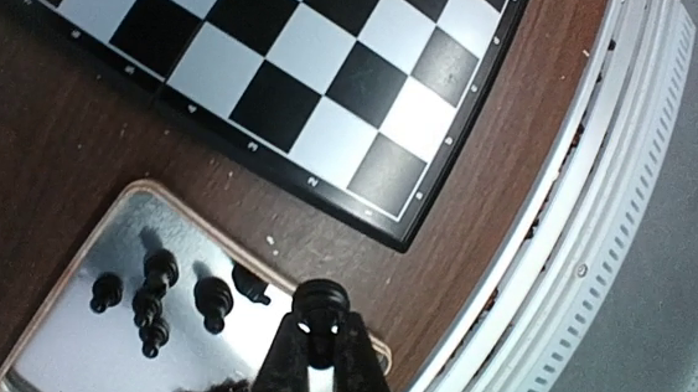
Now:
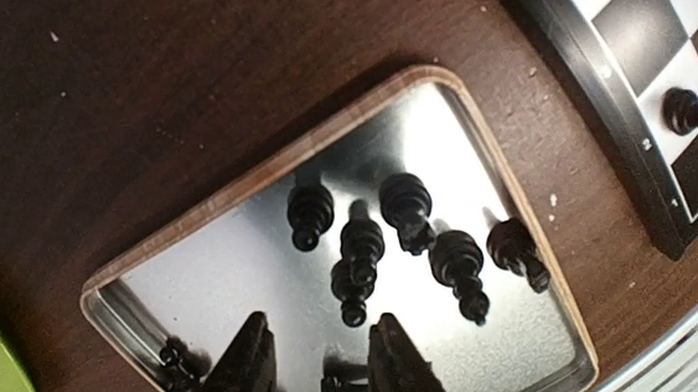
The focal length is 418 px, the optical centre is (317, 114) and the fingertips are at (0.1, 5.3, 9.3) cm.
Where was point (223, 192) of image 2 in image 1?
[52, 292]
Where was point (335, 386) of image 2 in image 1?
out of view
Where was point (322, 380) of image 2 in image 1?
out of view
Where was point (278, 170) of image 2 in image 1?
[71, 268]
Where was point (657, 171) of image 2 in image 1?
[336, 196]
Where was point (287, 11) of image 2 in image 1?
[54, 169]
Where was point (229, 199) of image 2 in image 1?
[54, 295]
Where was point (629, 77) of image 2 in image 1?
[275, 142]
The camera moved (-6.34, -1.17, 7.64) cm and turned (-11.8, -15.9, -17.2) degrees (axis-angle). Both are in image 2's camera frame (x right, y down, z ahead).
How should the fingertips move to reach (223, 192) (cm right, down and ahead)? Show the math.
Match in image 1: (52, 292)
Lens distortion: too large to triangulate
Depth ≈ 13.1 cm
Right of the camera = (x - centre x) * depth / focal length = (223 - 317) * 13.1 / 418 = -2.9 cm
Down from the camera = (y - centre y) * depth / focal length = (192 - 114) * 13.1 / 418 = 2.4 cm
From the fingertips = (right, down, depth) - fingertips = (-2.9, 2.4, 13.1) - (0.1, 5.3, 9.3) = (-3.0, -2.9, 3.8) cm
Between the fingers? no
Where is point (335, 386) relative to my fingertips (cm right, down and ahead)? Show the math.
Match in image 1: out of view, so can't triangulate
Depth ≈ 14.7 cm
Right of the camera ≈ 0.7 cm
Down from the camera ≈ 11.1 cm
From the fingertips = (right, down, depth) - fingertips = (0.7, 11.1, 14.7) - (0.1, 5.3, 9.3) = (0.6, 5.8, 5.4) cm
Between the fingers? no
